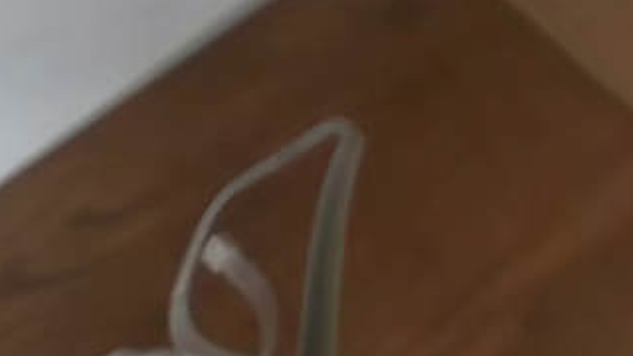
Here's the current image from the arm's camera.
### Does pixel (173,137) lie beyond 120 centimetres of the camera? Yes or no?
No.

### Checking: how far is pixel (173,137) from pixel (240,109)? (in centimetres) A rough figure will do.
6 centimetres

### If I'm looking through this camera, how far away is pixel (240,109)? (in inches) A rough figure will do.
I'd say 22 inches.

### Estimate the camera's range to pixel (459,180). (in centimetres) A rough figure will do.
I'd estimate 51 centimetres.

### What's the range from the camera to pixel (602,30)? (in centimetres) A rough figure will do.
Its depth is about 50 centimetres.

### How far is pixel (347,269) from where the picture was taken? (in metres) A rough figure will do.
0.48 metres, roughly.

